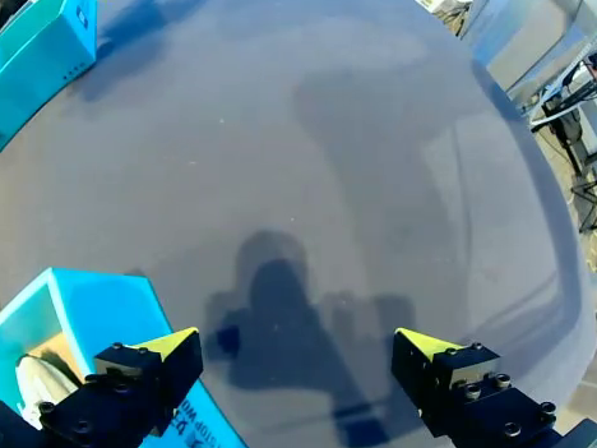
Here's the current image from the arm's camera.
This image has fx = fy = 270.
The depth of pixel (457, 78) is 34.3 centimetres.
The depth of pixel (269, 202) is 28.0 centimetres.
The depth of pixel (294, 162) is 29.1 centimetres.
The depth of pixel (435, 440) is 22.9 centimetres.
